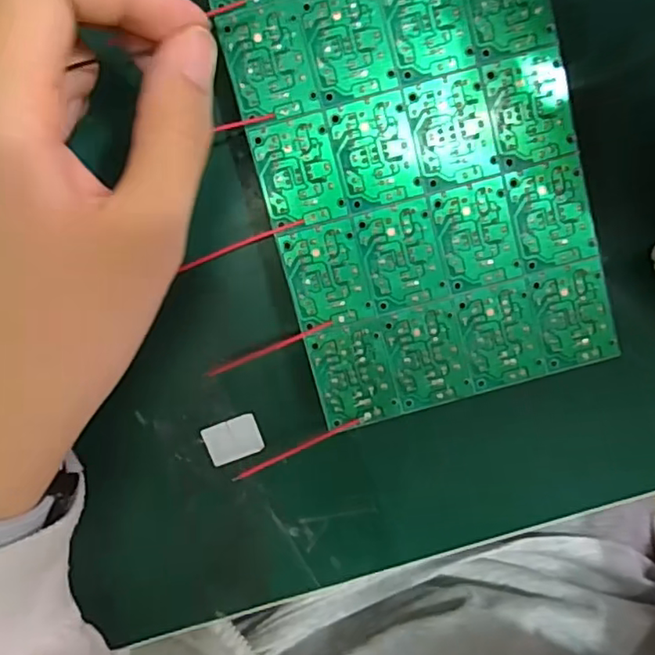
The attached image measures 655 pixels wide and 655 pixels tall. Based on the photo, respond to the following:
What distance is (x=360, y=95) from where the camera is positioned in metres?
0.186

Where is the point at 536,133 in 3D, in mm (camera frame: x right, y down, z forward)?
(68, -63, 192)

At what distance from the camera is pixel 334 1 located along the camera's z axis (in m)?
0.179

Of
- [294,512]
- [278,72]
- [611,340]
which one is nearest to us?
[278,72]

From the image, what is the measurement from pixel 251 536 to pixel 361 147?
14.8 cm

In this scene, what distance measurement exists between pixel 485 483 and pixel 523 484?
1.6 cm

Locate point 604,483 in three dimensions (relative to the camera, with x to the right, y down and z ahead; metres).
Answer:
(0.108, 0.060, 0.239)

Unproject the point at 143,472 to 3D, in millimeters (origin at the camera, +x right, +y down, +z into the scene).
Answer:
(-68, 53, 222)

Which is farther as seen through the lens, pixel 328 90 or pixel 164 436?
pixel 164 436

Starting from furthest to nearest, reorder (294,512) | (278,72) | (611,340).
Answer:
(294,512)
(611,340)
(278,72)

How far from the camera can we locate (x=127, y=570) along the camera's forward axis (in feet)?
0.738

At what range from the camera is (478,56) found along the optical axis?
0.186 metres

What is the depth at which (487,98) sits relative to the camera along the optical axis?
0.189 meters

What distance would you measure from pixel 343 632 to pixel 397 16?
0.964 ft

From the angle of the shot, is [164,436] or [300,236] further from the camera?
[164,436]

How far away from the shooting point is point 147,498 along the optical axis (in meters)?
0.223

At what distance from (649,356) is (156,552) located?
197 millimetres

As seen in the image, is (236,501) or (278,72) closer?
(278,72)

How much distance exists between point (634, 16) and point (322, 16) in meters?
0.106

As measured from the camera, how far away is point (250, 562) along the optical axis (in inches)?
9.05

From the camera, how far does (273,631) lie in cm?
32.6

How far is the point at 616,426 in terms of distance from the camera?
233mm
